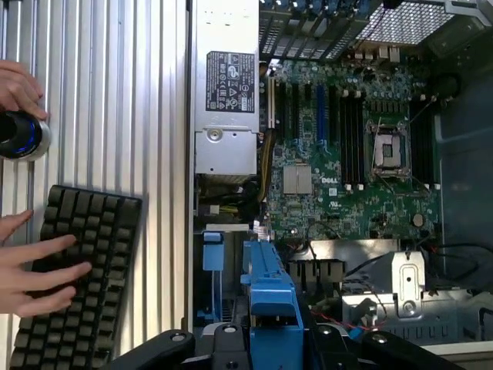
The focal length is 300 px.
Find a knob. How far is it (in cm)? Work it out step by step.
Position in the image: (19, 135)
Edge pixels: (25, 112), (25, 160)
Size in the image = 160 − 112 = 48 px
True size ≈ 6.6 cm
Depth = focal length × true size / size in the image = 300 × 6.6 / 48 = 41.2 cm
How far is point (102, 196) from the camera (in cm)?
41.9
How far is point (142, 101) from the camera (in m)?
0.462
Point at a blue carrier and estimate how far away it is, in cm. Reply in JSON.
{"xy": [269, 296], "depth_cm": 11.0}
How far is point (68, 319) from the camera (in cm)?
39.7
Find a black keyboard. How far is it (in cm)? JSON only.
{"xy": [78, 278], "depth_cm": 39.7}
